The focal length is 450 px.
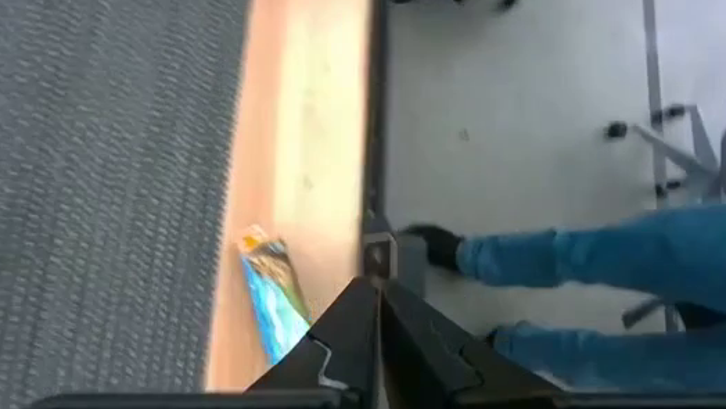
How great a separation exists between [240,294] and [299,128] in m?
0.13

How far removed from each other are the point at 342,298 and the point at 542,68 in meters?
1.71

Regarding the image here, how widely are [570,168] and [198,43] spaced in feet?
4.98

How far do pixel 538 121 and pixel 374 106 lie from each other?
1.34 metres

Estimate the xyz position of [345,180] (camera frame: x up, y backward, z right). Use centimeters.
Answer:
(1.7, -33.8, -1.4)

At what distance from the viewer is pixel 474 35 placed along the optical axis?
1.49 metres

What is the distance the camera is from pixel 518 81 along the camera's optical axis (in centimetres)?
154.4

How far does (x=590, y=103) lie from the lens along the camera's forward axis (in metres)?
1.68

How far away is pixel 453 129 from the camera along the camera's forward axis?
4.570ft

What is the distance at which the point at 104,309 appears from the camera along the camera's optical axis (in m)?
0.25

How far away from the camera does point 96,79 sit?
0.27m

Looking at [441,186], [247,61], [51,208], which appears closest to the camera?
[51,208]

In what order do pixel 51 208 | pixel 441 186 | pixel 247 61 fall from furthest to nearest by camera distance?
pixel 441 186 > pixel 247 61 > pixel 51 208

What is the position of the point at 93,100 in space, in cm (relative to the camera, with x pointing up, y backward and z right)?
(6.5, -27.0, -16.8)

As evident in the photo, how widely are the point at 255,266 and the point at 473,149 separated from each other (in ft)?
4.02

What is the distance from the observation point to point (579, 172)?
1.60 metres

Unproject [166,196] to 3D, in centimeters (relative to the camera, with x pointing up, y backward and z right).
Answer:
(0.5, -27.7, -12.5)

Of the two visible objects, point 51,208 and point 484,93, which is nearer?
point 51,208

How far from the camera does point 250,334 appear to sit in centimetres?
28.6

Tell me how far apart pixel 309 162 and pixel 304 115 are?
1.41 inches

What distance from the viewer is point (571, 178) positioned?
158.0 cm

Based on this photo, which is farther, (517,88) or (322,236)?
(517,88)

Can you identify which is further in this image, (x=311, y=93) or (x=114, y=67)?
(x=311, y=93)
